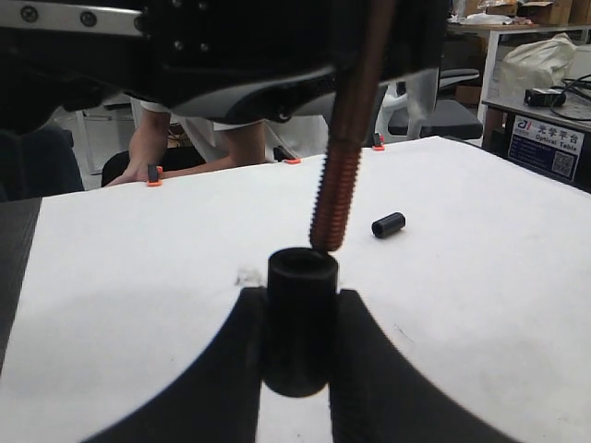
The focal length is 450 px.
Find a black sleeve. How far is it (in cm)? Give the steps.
Pixel: (303, 318)
Opposite edges: (294, 397), (305, 247)
Size in pixels = sqrt((305 - 294)^2 + (397 - 247)^2) = 150 px
Actual size ≈ 3.5 cm
Distance = focal length * actual size / size in pixels = 450 * 3.5 / 150 = 10.5 cm
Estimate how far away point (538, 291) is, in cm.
35.7
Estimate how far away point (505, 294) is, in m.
0.35
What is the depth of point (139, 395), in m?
0.27
